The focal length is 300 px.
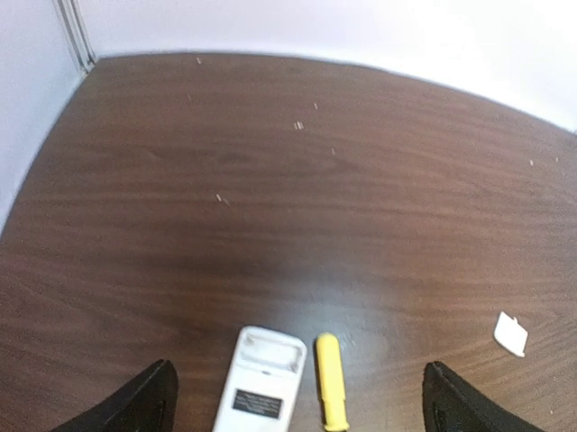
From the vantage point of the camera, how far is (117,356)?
21.5cm

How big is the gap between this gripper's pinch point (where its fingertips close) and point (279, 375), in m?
0.138

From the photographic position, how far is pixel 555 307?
0.289m

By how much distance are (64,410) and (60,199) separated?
227 mm

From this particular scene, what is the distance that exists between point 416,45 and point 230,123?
36.1cm

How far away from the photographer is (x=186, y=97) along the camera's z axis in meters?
0.372

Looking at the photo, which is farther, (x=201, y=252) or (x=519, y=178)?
(x=519, y=178)

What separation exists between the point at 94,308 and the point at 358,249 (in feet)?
0.858

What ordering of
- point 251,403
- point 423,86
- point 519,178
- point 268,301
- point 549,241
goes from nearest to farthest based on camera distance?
point 251,403
point 268,301
point 549,241
point 519,178
point 423,86

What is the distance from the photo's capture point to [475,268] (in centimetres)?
30.1

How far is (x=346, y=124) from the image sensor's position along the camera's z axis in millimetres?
380

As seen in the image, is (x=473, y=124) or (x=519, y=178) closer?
(x=519, y=178)

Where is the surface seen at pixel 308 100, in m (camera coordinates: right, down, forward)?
(0.017, -0.172, 0.395)

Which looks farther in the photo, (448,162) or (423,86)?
(423,86)

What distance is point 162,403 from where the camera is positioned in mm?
81

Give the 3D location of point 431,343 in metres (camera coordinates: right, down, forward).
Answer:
(0.129, 0.114, 0.256)

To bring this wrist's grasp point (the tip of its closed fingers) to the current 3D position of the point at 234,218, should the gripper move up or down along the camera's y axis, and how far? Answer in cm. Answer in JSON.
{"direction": "up", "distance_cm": 5.9}

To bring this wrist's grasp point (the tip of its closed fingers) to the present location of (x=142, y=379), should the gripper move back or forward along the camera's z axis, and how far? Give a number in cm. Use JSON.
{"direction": "back", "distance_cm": 1.7}

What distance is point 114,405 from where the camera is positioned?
6.0cm

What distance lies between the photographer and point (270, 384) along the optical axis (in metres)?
0.209

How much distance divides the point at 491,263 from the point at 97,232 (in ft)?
1.440

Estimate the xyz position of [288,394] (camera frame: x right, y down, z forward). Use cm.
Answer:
(-0.6, 13.0, 20.8)

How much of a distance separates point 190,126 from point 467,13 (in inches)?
19.08

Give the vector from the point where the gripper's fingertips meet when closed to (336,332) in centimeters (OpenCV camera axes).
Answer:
(3.4, 4.2, 16.0)

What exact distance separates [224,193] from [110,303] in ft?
0.517

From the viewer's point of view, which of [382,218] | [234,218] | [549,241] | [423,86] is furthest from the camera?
[423,86]

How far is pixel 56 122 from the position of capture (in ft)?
1.082
